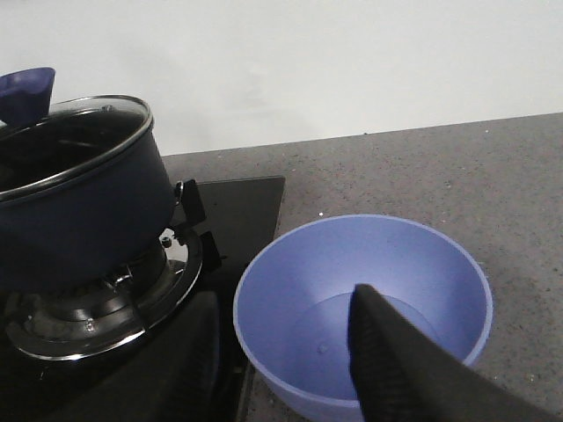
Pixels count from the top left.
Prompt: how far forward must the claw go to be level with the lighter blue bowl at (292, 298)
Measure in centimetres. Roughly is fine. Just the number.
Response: 18

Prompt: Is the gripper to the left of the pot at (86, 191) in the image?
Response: No.

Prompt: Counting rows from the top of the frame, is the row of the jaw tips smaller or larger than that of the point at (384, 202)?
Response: Larger.

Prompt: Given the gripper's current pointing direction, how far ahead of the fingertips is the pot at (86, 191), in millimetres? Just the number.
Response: 177

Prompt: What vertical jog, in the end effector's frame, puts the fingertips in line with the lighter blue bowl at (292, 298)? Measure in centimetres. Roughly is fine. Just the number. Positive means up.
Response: -11

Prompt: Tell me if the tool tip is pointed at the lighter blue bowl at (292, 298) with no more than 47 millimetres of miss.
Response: No.

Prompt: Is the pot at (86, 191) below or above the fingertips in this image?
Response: Above.

